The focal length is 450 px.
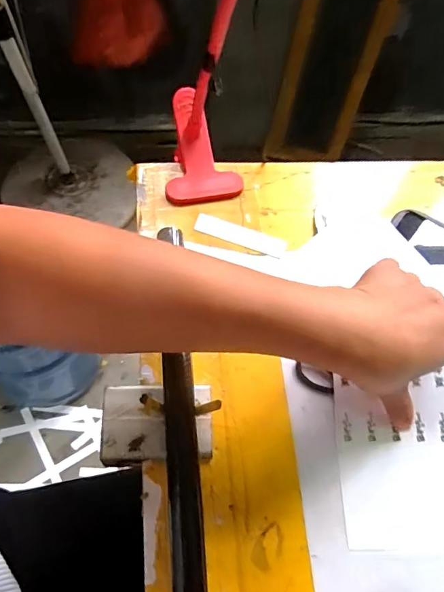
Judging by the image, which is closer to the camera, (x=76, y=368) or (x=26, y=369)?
(x=26, y=369)

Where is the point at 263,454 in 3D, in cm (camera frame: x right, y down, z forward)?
(3.1, 12.1, 32.2)

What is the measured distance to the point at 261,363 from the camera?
1.189 ft

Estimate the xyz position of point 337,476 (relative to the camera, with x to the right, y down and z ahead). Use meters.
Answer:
(0.086, 0.137, 0.319)

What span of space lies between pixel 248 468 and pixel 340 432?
0.250ft

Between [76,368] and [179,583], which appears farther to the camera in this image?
[76,368]

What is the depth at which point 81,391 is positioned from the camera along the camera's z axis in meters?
1.037

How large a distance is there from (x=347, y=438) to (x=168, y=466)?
13.7 centimetres

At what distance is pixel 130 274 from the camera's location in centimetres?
23.8

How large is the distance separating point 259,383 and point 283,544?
120 mm

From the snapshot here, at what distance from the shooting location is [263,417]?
1.108ft

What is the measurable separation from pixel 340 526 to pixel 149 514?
136 millimetres

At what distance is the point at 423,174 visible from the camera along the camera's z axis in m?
0.480

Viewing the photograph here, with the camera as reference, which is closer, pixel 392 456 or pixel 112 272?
pixel 112 272

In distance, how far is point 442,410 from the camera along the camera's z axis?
0.342 metres

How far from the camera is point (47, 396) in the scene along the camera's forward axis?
102.8 cm

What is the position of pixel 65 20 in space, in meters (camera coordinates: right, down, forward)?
(-0.404, -0.681, 1.286)

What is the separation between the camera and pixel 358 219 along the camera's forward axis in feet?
1.431

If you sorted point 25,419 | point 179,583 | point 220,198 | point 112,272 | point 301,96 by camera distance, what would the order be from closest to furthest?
1. point 112,272
2. point 179,583
3. point 220,198
4. point 25,419
5. point 301,96

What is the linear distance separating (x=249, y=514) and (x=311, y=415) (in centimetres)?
8.9

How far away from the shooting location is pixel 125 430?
1.045ft

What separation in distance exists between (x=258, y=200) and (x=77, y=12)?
3.594 feet

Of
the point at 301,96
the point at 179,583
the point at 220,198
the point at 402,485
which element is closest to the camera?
the point at 179,583
